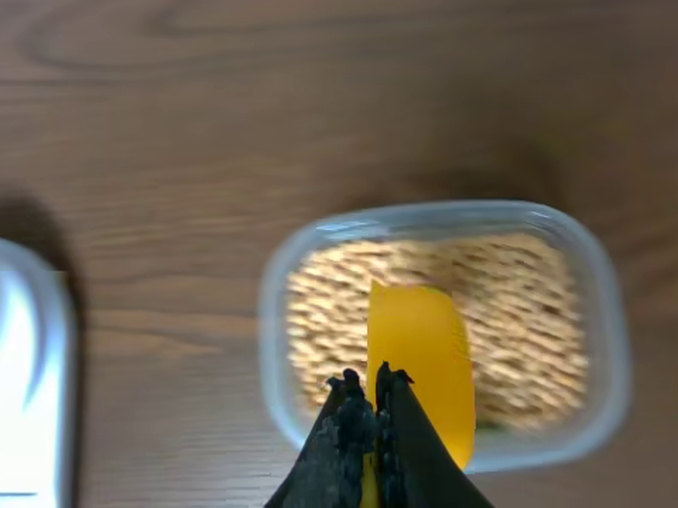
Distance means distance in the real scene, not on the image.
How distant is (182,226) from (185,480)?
0.531 ft

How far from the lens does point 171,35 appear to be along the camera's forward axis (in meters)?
0.342

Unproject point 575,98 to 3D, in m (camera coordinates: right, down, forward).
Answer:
(0.152, -0.100, 0.285)

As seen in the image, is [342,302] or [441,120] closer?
[342,302]

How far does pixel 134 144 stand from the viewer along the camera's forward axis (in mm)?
332

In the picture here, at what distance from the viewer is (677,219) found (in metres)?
0.263

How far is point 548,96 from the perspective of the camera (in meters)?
0.288

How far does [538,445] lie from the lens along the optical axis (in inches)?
7.79

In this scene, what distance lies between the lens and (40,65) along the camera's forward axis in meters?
0.358

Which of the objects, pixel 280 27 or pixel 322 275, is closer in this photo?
pixel 322 275

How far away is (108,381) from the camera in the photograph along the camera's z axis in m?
0.305

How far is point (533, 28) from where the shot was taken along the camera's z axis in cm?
29.8

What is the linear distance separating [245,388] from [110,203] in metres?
0.161

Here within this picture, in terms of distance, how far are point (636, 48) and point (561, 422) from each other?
0.793 feet

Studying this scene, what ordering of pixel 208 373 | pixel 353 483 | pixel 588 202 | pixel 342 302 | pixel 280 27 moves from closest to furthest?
pixel 353 483, pixel 342 302, pixel 588 202, pixel 208 373, pixel 280 27

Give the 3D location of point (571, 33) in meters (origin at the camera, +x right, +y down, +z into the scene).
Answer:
(0.153, -0.146, 0.293)

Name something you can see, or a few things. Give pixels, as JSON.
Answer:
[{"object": "bright yellow plastic scoop", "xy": [421, 359]}]

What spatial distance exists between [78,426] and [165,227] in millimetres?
141
